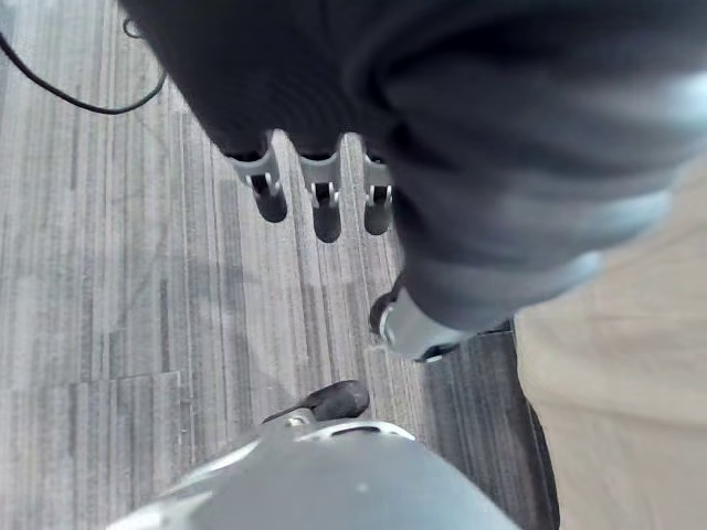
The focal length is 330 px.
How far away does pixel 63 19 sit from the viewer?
0.585 metres

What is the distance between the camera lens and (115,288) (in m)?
0.514

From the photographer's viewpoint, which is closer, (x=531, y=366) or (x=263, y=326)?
(x=531, y=366)

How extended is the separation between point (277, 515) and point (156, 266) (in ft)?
1.794

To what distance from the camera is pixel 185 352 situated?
1.696 feet

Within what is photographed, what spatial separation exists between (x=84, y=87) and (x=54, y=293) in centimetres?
35.7

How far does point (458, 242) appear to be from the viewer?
0.199 feet

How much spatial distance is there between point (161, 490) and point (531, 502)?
59.9 centimetres

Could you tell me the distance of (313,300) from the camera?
579 millimetres

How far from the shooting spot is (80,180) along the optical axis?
0.535 metres

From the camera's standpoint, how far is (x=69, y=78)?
565 mm

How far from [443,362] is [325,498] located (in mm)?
544

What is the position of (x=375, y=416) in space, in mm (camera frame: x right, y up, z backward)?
(19, -236, -558)

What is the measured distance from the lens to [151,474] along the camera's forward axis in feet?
1.550

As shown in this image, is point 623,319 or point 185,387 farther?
point 185,387

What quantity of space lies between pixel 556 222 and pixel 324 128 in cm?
4.3

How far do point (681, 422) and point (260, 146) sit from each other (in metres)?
0.395

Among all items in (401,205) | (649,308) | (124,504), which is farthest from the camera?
(124,504)

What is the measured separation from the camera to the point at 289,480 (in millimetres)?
103

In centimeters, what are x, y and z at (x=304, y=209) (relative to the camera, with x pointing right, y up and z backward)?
(-10.9, 12.2, -61.1)

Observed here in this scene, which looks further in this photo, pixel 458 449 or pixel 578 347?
pixel 458 449

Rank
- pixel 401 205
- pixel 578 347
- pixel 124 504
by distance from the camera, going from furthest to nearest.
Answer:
pixel 124 504 > pixel 578 347 > pixel 401 205

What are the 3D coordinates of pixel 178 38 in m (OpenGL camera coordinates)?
(-0.027, 0.034, -0.048)
